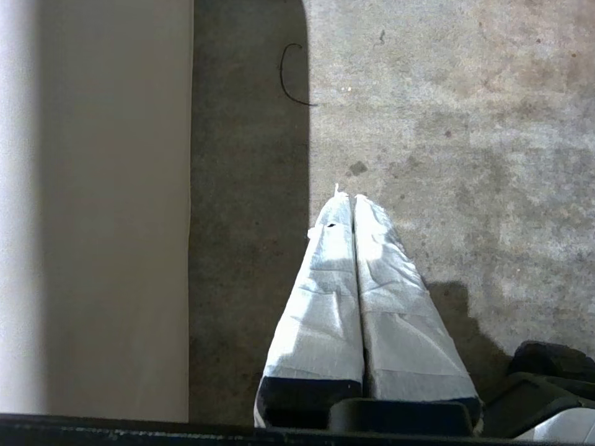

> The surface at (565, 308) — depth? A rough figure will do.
0.58 m.
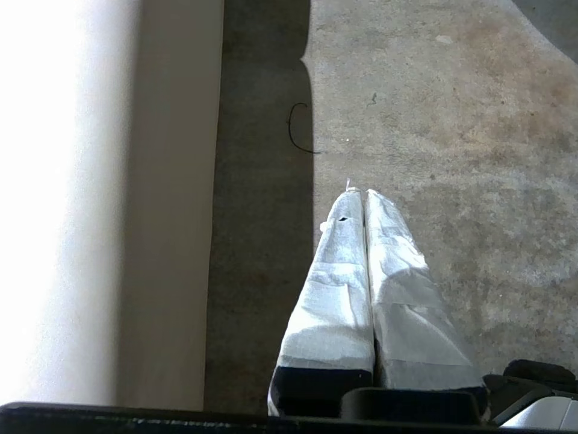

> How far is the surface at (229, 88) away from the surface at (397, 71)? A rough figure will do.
0.30 m.
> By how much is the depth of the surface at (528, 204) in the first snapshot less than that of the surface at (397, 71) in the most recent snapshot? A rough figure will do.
0.11 m.
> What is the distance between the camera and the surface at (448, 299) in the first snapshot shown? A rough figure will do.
0.58 m.
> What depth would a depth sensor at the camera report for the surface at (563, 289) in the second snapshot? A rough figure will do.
0.61 m.
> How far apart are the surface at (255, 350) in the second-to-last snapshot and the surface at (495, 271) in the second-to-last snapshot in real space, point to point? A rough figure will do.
0.37 m.
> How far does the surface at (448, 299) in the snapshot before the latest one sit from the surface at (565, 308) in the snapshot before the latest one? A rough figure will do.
0.18 m.
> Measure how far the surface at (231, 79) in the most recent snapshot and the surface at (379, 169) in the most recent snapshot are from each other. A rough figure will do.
0.30 m.
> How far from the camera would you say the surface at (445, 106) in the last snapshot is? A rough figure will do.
0.67 m.
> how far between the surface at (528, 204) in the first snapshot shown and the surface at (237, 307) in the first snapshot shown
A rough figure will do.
0.45 m.
